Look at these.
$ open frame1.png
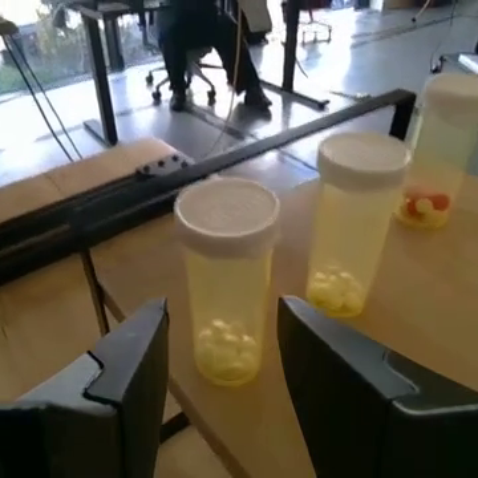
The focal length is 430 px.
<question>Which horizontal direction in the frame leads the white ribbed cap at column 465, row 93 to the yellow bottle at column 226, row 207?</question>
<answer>left</answer>
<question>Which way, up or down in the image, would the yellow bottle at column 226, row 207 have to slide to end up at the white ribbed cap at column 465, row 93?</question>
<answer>up</answer>
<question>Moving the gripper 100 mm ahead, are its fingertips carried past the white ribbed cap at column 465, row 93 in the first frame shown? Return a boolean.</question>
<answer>true</answer>
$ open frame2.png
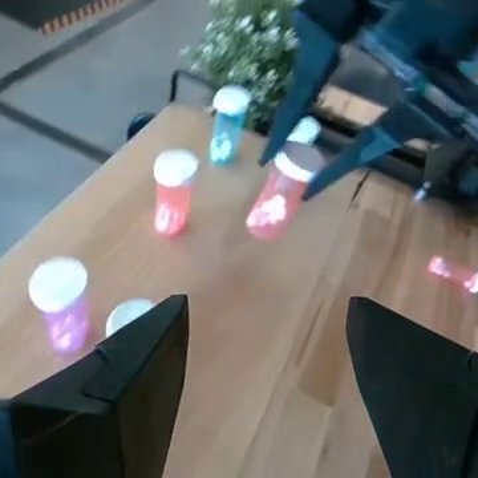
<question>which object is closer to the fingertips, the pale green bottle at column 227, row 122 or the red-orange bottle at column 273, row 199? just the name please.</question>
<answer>the red-orange bottle</answer>
